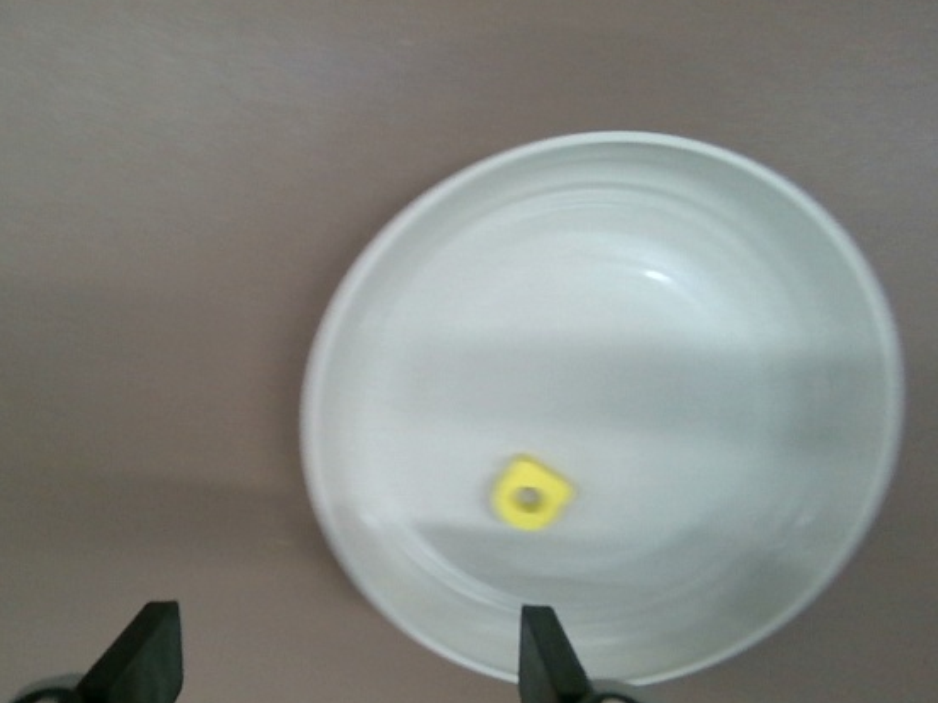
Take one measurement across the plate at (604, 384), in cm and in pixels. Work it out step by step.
Actual span ≈ 19.8 cm
Edges: (303, 407), (901, 407)
Span in the image = 901 − 303 = 598 px
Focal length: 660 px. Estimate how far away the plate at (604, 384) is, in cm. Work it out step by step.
Distance from the camera = focal length × actual span ÷ span in the image = 660 × 19.8 ÷ 598 = 21.9 cm
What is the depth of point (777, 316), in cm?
22.4
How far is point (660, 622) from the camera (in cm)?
25.3
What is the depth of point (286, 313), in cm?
24.5
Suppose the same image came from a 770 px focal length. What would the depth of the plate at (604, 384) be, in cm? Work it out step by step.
Distance from the camera = focal length × actual span ÷ span in the image = 770 × 19.8 ÷ 598 = 25.5 cm
